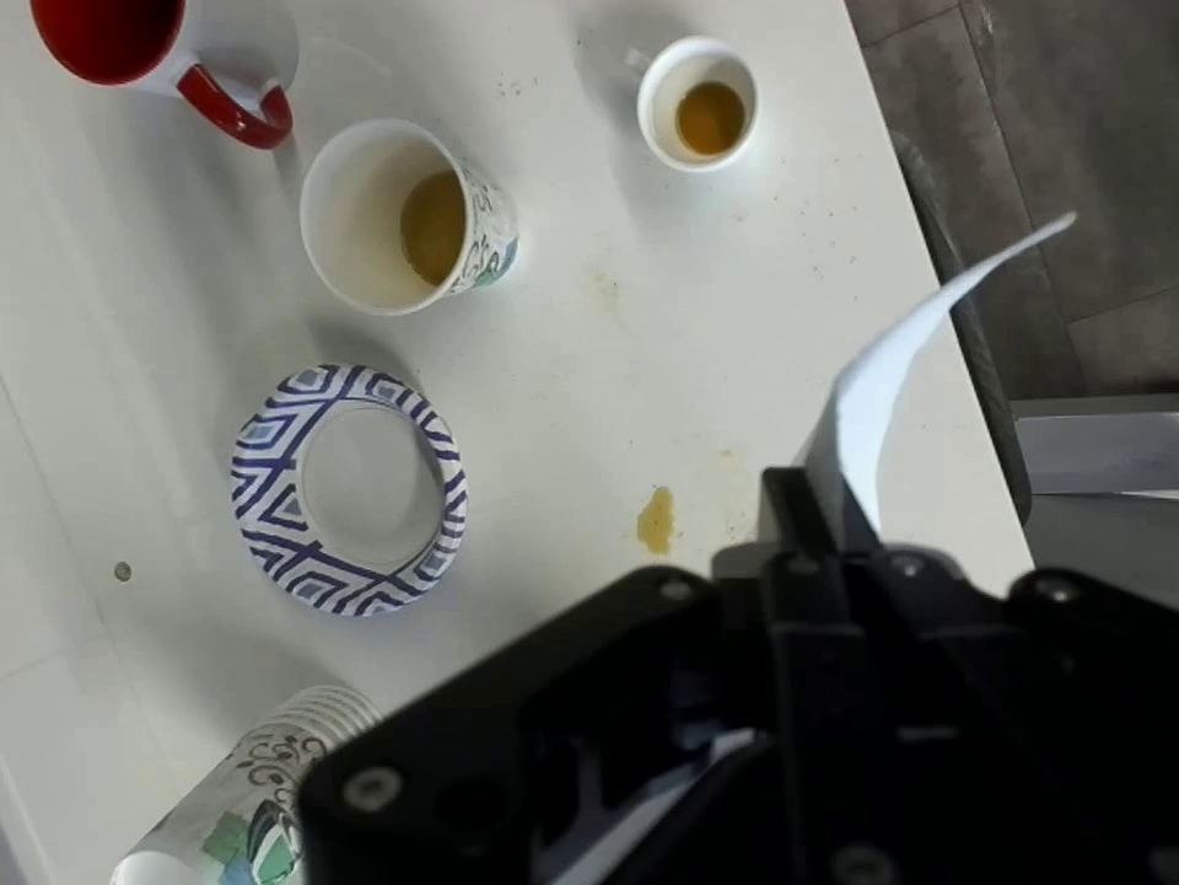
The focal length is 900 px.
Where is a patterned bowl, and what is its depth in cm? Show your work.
Pixel: (348, 489)
Edge pixels: (292, 376), (406, 603)
Apparent size = sqrt((406 - 292)^2 + (603 - 376)^2) = 254 px
Real size ≈ 14.8 cm
Depth = focal length * real size / apparent size = 900 * 14.8 / 254 = 52.4 cm
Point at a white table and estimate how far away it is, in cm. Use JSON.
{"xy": [580, 407], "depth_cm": 52.8}
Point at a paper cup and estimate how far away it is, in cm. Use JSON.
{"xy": [403, 221], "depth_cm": 49.8}
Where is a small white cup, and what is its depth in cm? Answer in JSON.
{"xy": [699, 105], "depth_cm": 48.0}
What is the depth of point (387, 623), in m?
0.579
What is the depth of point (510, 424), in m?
0.539
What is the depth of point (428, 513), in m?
0.550
